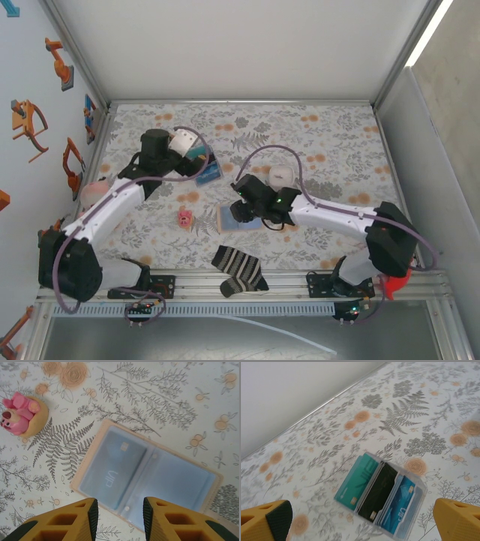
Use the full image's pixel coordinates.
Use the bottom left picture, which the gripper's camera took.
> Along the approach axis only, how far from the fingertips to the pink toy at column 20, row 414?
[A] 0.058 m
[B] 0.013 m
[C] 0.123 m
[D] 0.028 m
C
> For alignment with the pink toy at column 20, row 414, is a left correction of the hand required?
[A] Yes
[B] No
A
